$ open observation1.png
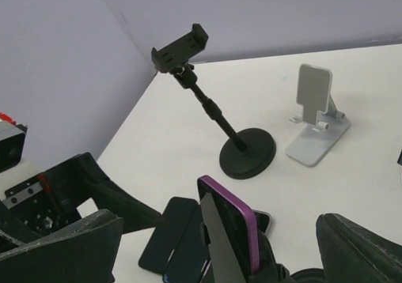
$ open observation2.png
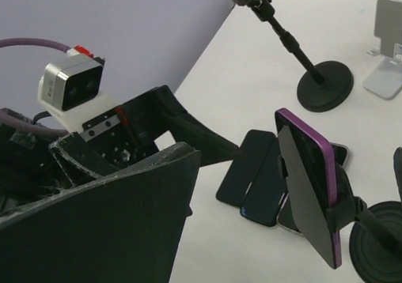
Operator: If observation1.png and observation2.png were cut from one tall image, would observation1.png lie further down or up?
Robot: Up
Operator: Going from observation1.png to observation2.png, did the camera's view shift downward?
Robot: Yes
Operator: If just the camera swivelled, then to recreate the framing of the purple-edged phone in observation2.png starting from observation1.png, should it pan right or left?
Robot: Left
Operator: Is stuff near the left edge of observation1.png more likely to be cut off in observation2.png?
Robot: No
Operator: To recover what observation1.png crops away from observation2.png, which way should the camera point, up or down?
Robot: Down
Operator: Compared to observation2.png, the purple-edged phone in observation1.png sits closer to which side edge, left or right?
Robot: Left
